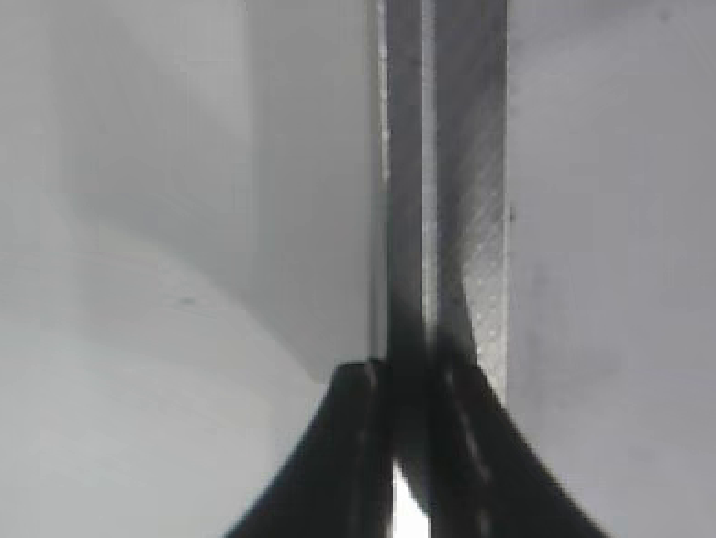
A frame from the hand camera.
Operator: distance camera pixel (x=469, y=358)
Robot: about 137 millimetres
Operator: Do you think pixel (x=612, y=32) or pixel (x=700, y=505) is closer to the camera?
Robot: pixel (x=612, y=32)
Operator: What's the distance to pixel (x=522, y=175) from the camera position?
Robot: about 129 millimetres
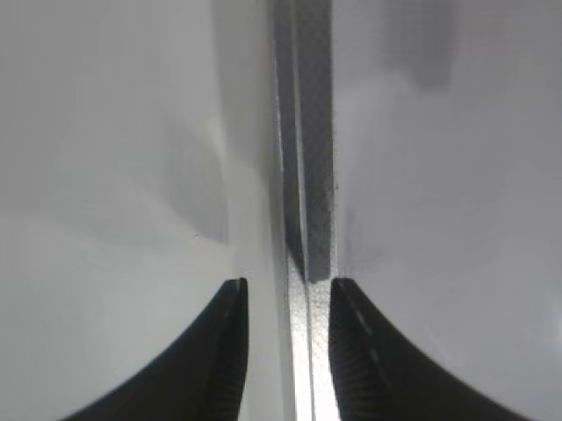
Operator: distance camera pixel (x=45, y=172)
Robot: about 147 millimetres
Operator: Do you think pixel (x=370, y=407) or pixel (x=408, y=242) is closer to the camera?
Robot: pixel (x=370, y=407)
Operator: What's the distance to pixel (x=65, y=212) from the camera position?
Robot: about 150 millimetres
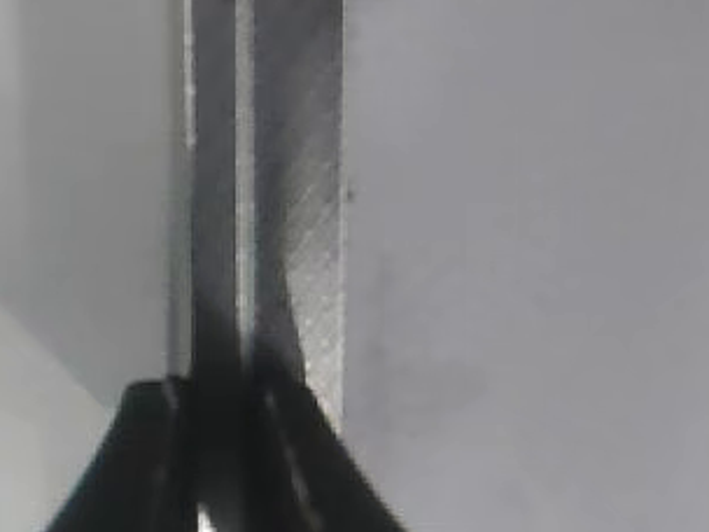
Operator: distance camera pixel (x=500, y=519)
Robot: about 149 millimetres
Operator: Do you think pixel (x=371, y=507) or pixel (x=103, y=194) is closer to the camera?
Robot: pixel (x=371, y=507)
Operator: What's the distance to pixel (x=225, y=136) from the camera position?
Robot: about 126 millimetres
